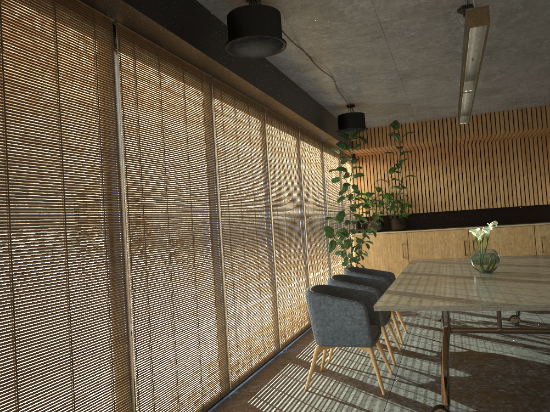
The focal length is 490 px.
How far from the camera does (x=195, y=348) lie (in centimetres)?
407

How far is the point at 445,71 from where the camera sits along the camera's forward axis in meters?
6.53

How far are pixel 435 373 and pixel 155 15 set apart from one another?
4.14 metres

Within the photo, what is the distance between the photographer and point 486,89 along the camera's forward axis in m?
7.65

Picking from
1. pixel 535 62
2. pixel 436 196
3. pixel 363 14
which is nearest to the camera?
pixel 363 14

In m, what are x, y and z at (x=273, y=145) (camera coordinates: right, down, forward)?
(-0.02, -0.79, 6.34)

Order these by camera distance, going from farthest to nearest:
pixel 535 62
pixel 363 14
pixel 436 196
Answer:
pixel 436 196, pixel 535 62, pixel 363 14

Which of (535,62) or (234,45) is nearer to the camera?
(234,45)

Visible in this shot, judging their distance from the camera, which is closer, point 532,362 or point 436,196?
point 532,362

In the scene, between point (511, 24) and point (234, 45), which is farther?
point (511, 24)

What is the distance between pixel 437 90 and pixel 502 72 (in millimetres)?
1018

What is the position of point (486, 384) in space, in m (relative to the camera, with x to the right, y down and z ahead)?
(1.93, 1.64, 4.45)

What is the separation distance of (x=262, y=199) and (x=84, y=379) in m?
3.30

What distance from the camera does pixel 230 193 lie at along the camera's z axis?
16.3 feet

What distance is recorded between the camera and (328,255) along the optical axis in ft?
28.9

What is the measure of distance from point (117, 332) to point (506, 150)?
31.6 feet

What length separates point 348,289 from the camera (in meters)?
5.07

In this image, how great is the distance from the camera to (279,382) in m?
4.91

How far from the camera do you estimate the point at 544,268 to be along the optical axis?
5227 mm

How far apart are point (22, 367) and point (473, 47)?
379 centimetres

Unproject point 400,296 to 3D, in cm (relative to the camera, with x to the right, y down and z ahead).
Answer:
(103, 75, 401)

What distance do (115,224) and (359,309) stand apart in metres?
2.32

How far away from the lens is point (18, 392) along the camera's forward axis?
2424mm
